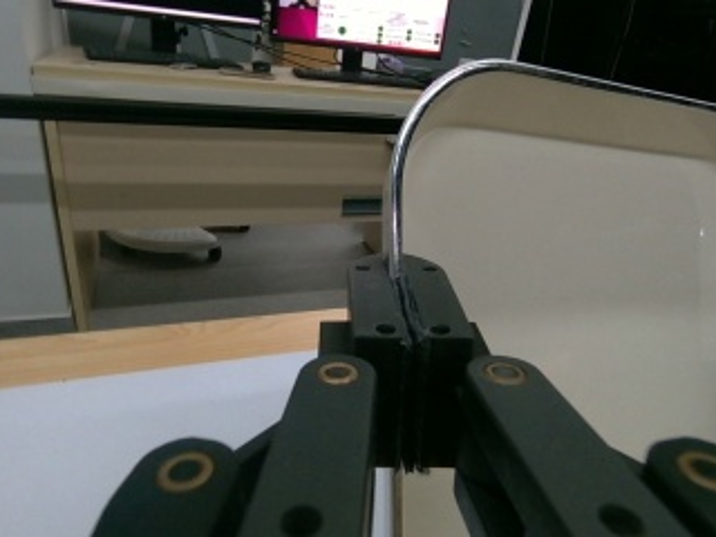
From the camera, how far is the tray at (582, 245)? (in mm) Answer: 174 mm
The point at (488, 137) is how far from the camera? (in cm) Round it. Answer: 17 cm
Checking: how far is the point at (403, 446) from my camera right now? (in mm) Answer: 82 mm
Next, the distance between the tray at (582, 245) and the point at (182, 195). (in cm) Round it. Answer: 127 cm
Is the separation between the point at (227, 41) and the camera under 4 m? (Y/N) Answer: Y
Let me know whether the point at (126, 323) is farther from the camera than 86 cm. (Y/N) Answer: Y
